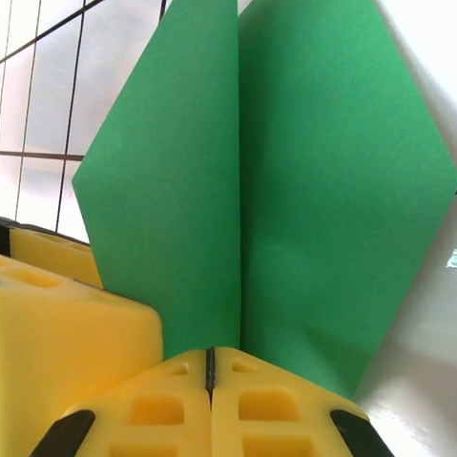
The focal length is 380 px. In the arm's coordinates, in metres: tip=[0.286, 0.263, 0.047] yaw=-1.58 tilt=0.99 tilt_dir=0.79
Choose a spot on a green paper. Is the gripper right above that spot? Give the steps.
Green paper: pixel (157, 177)
Spot straight below the gripper: (211, 371)
Offset right in the picture ≈ -0.003 m
Offset up in the picture ≈ 0.048 m
Picture right, in the arm's axes = (cos(yaw), sin(yaw)) = (cos(-1.58), sin(-1.58)) = (-0.009, -1.000)
Picture up, in the arm's axes = (-sin(yaw), cos(yaw)) = (1.000, -0.009)
Move = offset right × picture right + offset up × picture up = -0.003 × (-0.009, -1.000) + 0.048 × (1.000, -0.009) = (0.048, 0.003) m
Target = tip + move = (0.286, 0.263) + (0.048, 0.003) = (0.334, 0.266) m
Length of the move = √(0.048² + 0.003²) = 0.048 m
Lined up (within 0.02 m)? 0.048 ≥ 0.02, so no
